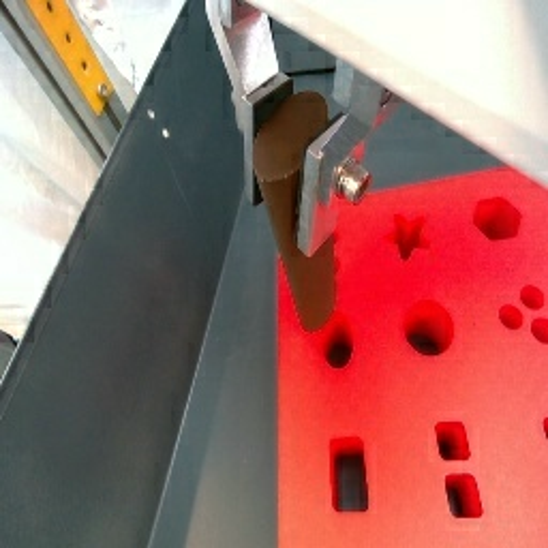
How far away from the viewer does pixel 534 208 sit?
10.53 inches

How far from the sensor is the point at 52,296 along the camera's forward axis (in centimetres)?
23.9

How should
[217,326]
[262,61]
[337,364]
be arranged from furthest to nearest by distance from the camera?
[217,326] → [337,364] → [262,61]

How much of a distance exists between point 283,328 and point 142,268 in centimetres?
13.3

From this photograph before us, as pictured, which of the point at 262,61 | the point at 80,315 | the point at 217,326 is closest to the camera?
the point at 262,61

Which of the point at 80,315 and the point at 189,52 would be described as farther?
the point at 189,52

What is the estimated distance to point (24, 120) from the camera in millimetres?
334

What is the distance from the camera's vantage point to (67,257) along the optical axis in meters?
0.249

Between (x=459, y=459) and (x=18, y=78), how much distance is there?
1.480 ft

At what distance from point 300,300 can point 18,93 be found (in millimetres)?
325

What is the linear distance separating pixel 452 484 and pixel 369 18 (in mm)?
238

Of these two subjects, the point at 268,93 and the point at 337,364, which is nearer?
the point at 268,93

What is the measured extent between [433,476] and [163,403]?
226 millimetres

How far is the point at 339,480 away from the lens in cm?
26.5

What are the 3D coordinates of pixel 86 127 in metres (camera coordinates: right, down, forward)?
(-0.181, -0.112, 0.332)

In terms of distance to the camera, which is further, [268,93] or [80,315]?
[80,315]

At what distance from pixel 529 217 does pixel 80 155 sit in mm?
452

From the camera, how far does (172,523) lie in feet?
0.955

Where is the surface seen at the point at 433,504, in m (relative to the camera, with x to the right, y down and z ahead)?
(0.104, 0.107, 0.208)

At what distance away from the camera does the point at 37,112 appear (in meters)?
0.340

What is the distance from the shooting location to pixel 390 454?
22.5cm

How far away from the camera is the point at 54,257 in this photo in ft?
1.228

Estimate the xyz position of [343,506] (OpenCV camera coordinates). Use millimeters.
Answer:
(59, 133, 257)
